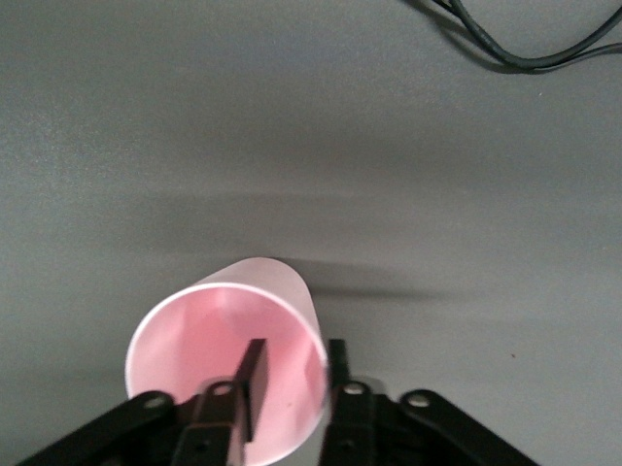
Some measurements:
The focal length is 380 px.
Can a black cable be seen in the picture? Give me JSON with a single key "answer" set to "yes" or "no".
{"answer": "yes"}
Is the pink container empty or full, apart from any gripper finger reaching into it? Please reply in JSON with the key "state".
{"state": "empty"}
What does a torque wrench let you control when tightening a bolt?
How much turning force is applied
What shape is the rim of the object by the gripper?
The rim is round.
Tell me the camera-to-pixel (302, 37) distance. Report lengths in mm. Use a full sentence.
Pixel (302, 37) sits 199 millimetres from the camera.
